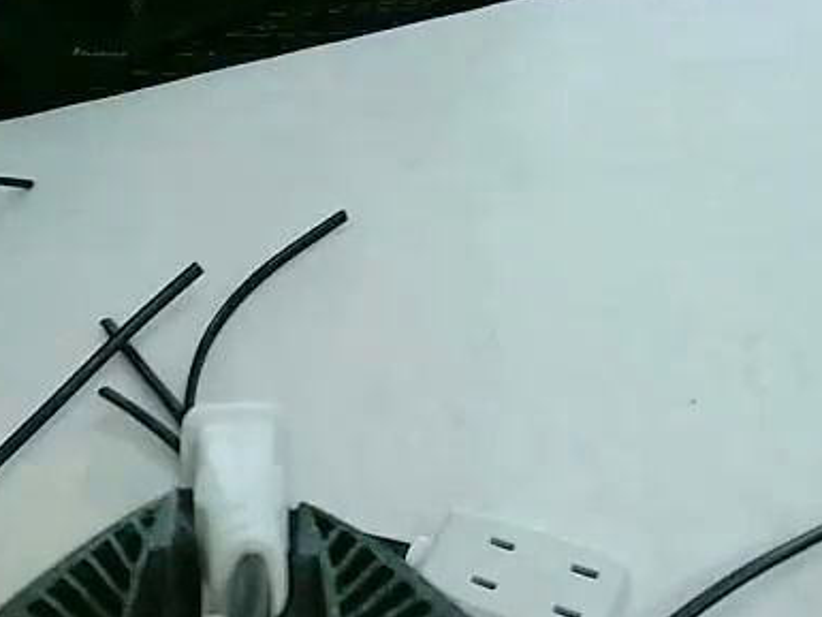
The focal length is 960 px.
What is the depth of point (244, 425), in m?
0.14
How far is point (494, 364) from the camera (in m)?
0.31
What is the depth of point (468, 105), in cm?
38.2
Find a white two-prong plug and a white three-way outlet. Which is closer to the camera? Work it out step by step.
White two-prong plug: at (233, 483), depth ≈ 13.4 cm
White three-way outlet: at (522, 577), depth ≈ 24.2 cm
Compare the depths: 13.4 < 24.2
Closer to the camera: white two-prong plug
